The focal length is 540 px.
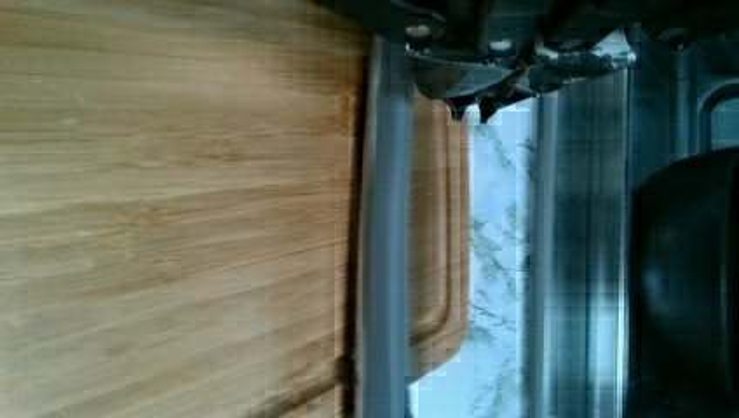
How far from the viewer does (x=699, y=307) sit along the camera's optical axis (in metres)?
0.296

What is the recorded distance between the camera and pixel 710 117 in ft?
1.705

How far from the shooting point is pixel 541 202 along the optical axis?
339 mm

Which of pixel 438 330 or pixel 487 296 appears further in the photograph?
pixel 487 296

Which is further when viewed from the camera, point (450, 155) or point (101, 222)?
point (450, 155)

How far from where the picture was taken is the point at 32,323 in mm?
116

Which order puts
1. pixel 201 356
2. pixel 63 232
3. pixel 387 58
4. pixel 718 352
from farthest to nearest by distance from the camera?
pixel 718 352
pixel 387 58
pixel 201 356
pixel 63 232

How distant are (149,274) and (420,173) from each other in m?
0.120

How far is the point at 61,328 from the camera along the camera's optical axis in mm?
120

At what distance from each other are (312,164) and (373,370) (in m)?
0.071

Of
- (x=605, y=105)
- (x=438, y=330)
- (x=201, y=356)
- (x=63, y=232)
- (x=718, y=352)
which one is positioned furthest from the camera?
(x=605, y=105)

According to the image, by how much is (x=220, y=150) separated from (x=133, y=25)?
38 mm

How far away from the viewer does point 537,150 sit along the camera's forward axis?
0.342 meters

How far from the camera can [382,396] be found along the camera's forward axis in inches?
6.95

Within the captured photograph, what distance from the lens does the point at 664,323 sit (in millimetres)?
308

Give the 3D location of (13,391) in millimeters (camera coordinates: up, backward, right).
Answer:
(-40, -113, -77)

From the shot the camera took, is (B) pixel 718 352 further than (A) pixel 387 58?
Yes

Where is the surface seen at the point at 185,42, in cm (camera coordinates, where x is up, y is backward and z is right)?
(4.3, -14.4, -5.1)

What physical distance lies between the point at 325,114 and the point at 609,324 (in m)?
0.223

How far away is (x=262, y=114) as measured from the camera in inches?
6.38

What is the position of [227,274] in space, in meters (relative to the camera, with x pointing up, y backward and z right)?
(-0.020, -0.152, -0.042)

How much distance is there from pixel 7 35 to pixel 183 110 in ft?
0.136
